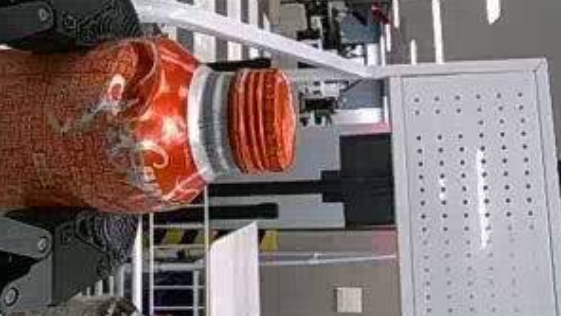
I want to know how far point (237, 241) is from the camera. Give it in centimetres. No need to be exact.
144
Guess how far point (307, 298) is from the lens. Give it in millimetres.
2155
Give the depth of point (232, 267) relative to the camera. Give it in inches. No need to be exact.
54
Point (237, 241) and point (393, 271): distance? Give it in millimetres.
979
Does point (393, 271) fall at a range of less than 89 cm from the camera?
No
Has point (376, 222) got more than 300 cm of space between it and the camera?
No
